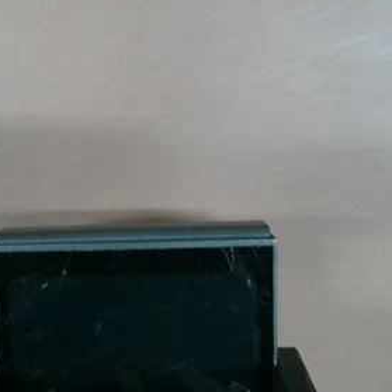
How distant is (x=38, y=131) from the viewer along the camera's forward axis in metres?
0.182

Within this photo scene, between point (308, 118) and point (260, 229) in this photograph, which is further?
point (308, 118)

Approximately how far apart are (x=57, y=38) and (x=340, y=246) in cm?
12.2

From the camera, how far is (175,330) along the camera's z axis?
141 mm

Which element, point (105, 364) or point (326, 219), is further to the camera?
point (326, 219)

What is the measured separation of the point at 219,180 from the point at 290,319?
0.057 m

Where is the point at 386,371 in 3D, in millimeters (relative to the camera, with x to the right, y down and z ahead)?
(71, 65, 207)

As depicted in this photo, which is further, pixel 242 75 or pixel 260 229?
pixel 242 75

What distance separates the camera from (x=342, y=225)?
196mm

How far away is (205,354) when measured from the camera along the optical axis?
0.141 metres

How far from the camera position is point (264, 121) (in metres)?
0.188

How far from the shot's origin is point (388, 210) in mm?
197

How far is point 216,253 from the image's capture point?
138 millimetres

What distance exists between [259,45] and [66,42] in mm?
65

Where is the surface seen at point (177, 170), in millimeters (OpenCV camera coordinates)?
(-6, -9, 188)

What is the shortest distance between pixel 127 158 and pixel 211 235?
58 millimetres

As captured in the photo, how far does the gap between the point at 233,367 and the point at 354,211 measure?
0.081 metres

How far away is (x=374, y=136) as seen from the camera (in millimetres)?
192

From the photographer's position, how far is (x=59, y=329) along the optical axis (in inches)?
5.49

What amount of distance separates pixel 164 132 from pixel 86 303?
70 mm

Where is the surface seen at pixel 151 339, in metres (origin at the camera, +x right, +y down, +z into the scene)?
(-0.012, 0.037, 0.141)
